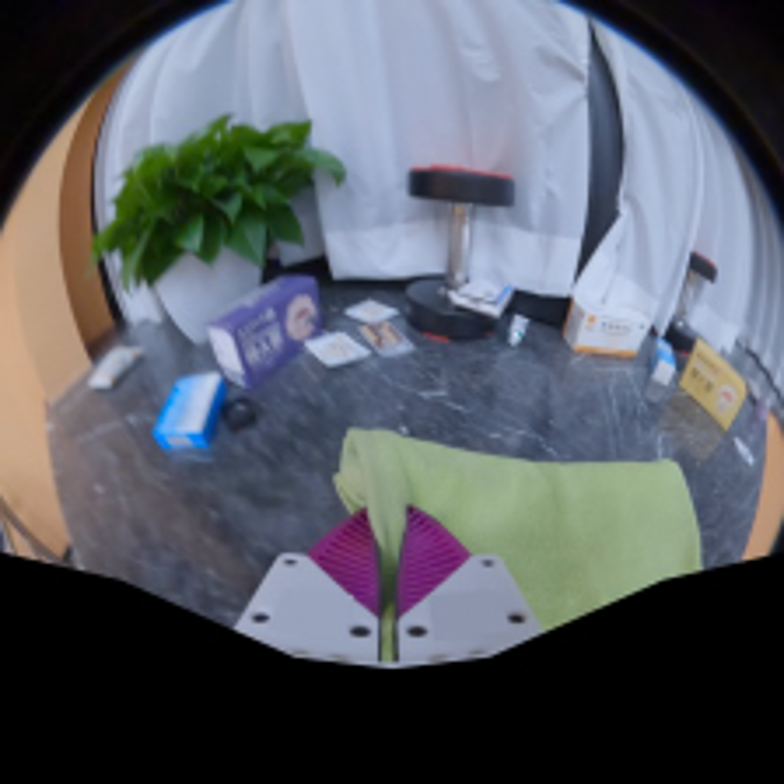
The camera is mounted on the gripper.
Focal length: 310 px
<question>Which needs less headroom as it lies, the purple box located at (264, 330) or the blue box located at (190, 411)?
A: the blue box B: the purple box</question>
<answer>A: the blue box</answer>
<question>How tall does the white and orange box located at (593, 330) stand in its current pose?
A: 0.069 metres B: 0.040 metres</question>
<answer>A: 0.069 metres</answer>
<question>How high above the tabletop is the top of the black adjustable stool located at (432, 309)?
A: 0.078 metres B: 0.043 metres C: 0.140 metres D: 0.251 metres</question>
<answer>D: 0.251 metres</answer>
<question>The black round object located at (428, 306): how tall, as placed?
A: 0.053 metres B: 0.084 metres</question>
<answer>A: 0.053 metres</answer>
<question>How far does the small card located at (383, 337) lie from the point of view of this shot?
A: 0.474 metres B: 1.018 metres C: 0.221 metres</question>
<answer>A: 0.474 metres</answer>
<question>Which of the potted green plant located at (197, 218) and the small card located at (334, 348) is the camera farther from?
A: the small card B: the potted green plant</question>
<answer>A: the small card</answer>
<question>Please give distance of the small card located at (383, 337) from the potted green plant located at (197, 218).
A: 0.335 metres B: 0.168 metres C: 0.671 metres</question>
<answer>A: 0.335 metres</answer>
